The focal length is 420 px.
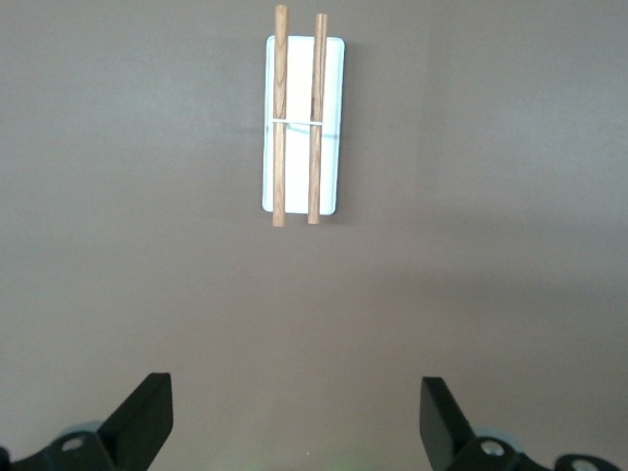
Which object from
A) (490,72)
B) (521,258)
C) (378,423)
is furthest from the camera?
(378,423)

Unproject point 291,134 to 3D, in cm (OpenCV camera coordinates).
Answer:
(-3.0, -13.3, 55.7)

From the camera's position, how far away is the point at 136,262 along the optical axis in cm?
65.4

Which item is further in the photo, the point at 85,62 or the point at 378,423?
the point at 378,423

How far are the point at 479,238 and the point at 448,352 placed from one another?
0.602 feet

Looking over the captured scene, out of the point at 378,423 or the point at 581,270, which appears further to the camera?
the point at 378,423

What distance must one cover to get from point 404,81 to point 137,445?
0.563m

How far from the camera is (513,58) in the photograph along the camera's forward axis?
22.34 inches

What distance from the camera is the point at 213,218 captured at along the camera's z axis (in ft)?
2.079

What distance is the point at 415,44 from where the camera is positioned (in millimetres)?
573

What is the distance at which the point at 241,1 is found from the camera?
579 millimetres

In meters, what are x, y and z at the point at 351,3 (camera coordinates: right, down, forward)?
(0.050, -0.313, 0.570)

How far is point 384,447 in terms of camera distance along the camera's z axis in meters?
0.681

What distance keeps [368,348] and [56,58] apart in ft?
2.052

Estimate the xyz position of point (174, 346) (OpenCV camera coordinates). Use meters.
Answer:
(-0.222, 0.177, 0.674)

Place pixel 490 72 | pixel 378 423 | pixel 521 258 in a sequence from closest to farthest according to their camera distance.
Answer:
pixel 490 72
pixel 521 258
pixel 378 423

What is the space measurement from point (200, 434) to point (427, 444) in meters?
0.655

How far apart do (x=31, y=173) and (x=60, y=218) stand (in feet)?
0.254

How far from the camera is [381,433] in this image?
0.677m

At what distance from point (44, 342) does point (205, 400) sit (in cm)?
27.9

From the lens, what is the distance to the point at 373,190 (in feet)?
2.004

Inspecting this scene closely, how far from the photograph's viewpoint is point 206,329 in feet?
2.183

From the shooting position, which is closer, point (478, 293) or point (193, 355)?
point (478, 293)
